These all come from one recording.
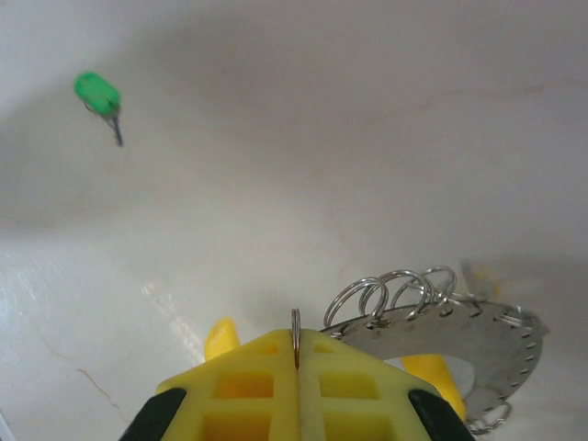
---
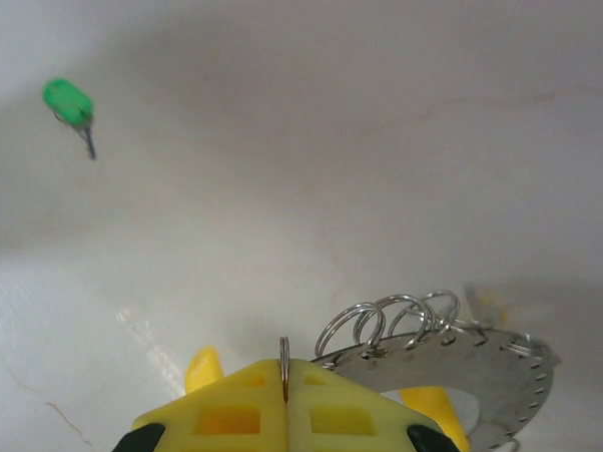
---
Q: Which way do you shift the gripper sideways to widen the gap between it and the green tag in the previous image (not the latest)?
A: right
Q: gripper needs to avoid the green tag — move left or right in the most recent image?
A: right
